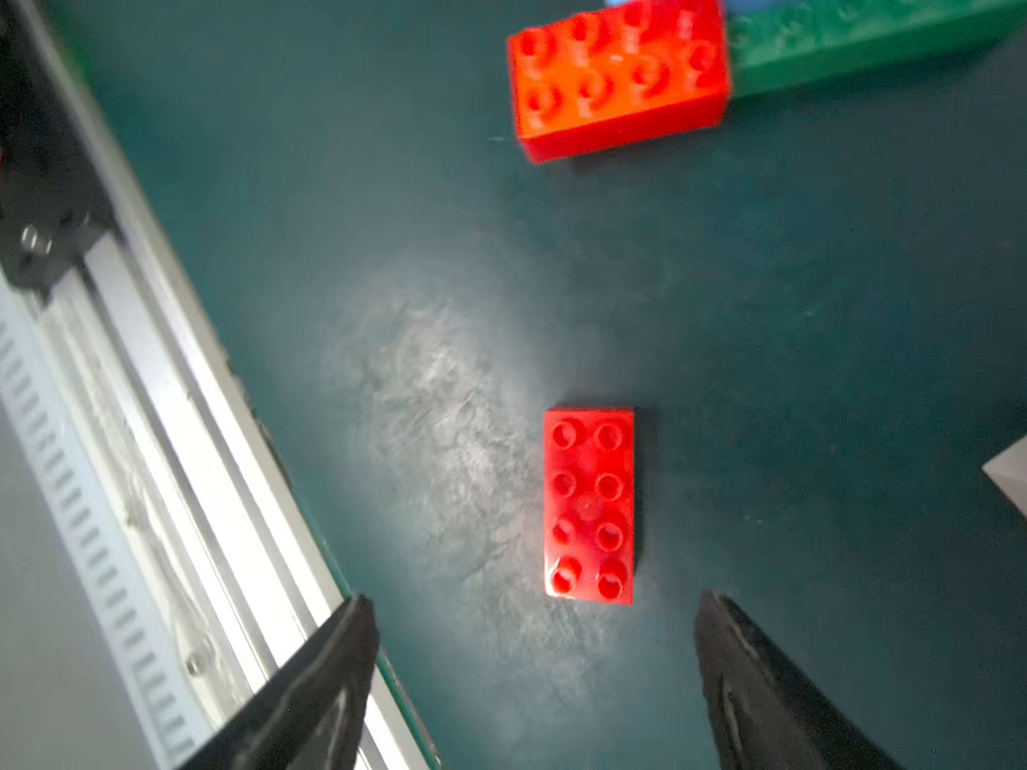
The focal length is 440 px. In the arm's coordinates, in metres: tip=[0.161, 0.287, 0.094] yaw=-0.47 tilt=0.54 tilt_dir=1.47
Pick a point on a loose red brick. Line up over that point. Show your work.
Loose red brick: pixel (590, 506)
Spot straight below the gripper: (569, 533)
Error right in the image: about 0.007 m
Error up in the image: about 0.009 m
Image right, in the arm's axes = (cos(yaw), sin(yaw)) = (cos(-0.47), sin(-0.47)) = (0.892, -0.453)
Image up, in the arm's axes = (-sin(yaw), cos(yaw)) = (0.453, 0.892)
Move = error right * image right + error up * image up = 0.007 * (0.892, -0.453) + 0.009 * (0.453, 0.892) = (0.010, 0.005) m
New position = tip + move = (0.161, 0.287) + (0.010, 0.005) = (0.171, 0.292) m
Length of the move = sqrt(0.010^2 + 0.005^2) = 0.011 m
Already lined up (within 0.02 m)? 0.011 < 0.02, so yes
